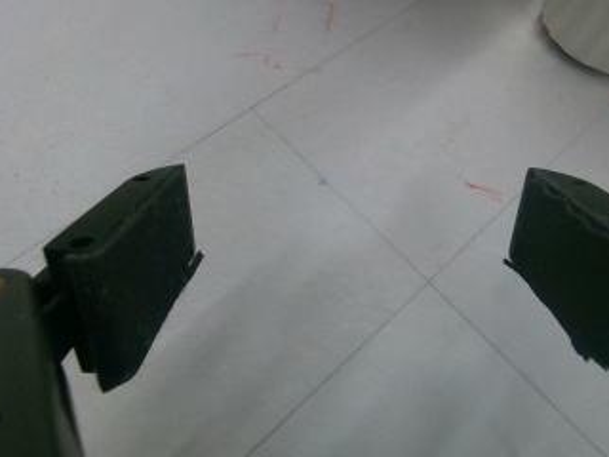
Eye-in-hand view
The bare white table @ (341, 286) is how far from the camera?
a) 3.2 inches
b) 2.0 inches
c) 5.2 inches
c
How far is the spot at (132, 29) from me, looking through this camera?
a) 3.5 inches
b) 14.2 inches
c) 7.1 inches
c
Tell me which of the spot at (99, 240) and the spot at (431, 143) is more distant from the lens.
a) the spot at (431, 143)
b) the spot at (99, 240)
a
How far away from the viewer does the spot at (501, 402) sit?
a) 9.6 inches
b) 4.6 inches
b
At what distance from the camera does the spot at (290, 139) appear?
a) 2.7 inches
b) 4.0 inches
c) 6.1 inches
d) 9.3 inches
c
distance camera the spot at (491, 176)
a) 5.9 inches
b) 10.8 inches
a
